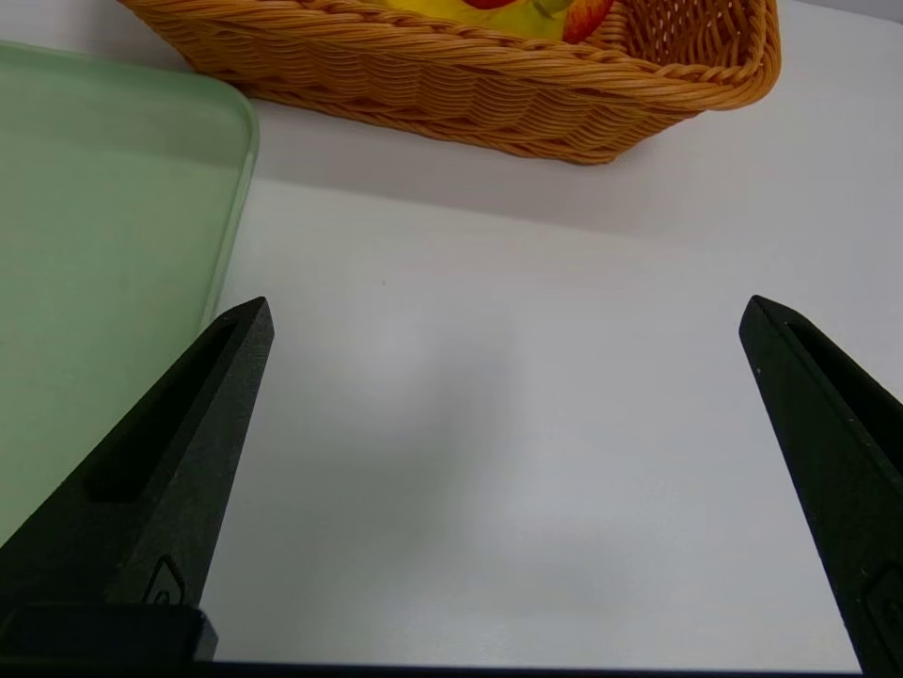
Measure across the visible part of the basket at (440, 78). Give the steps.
Actual span ≈ 24.7 cm
Edge pixels: (226, 81), (774, 81)
Span in the image = 774 − 226 = 548 px
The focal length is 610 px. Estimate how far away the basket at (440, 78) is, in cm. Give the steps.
Distance = focal length × actual span ÷ span in the image = 610 × 24.7 ÷ 548 = 27.5 cm
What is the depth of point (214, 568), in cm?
22.3
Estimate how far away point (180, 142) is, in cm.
29.2
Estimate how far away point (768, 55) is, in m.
0.245
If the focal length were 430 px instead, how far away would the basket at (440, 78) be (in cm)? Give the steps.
Distance = focal length × actual span ÷ span in the image = 430 × 24.7 ÷ 548 = 19.4 cm
